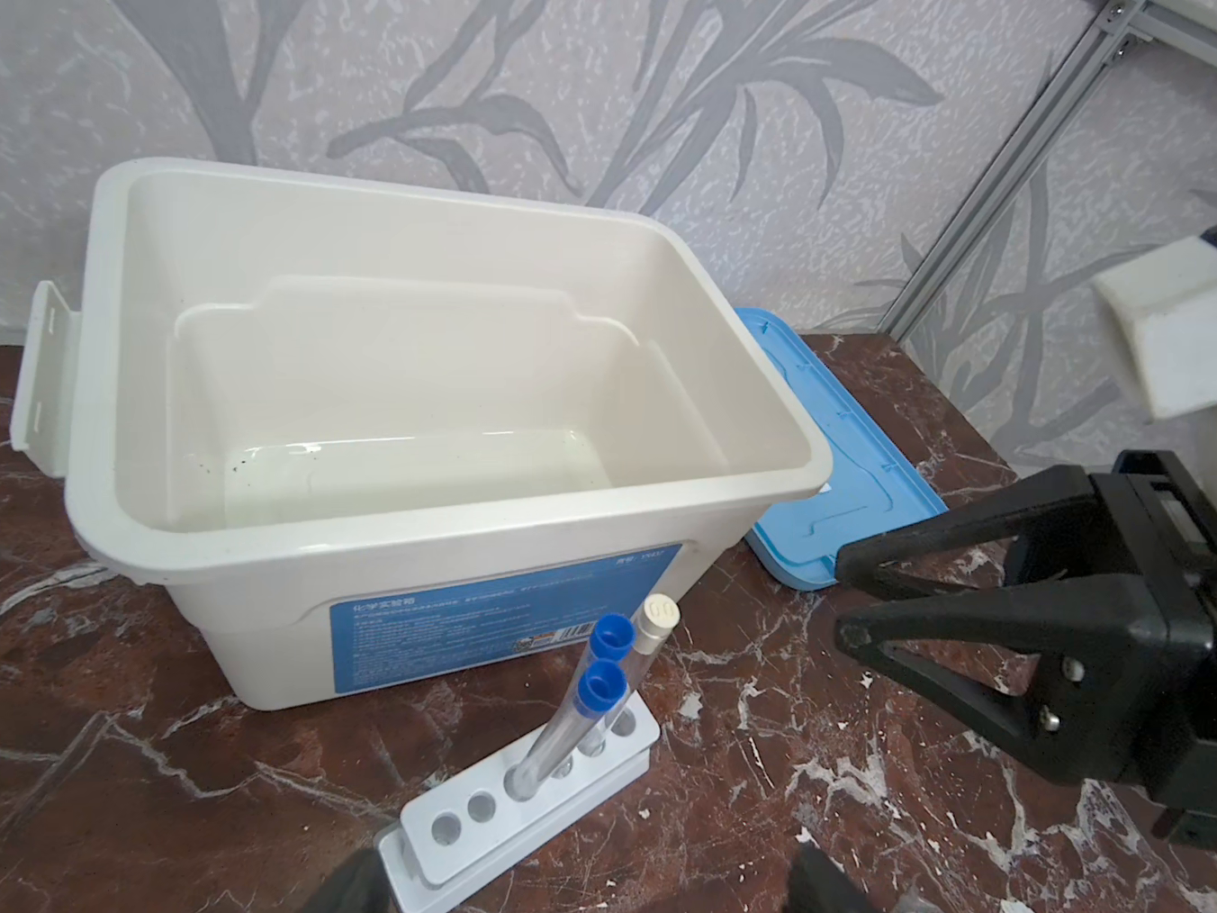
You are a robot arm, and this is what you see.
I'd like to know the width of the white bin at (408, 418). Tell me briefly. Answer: Edge to edge, the white bin at (408, 418) spans 309 mm.
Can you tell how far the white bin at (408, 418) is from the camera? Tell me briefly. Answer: From where the picture was taken, the white bin at (408, 418) is about 456 mm away.
